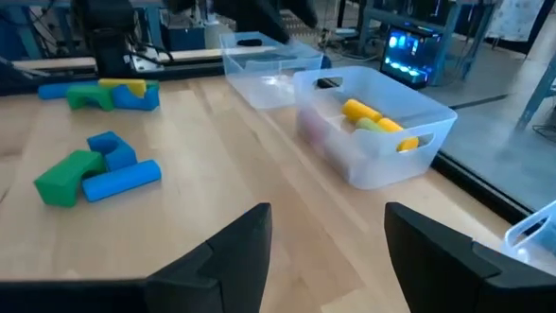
Is the blue block seen at 102,185 left or right of the gripper, and by how much? Reply in plain English.
Taken left-right from the claw, the blue block seen at 102,185 is located 21.6 centimetres left.
How far forward, along the gripper's axis, is the blue block seen at 102,185 from the tips of the jaws? Reply in plain English.
The forward offset of the blue block seen at 102,185 from the gripper's fingertips along the tool axis is 19.9 centimetres.
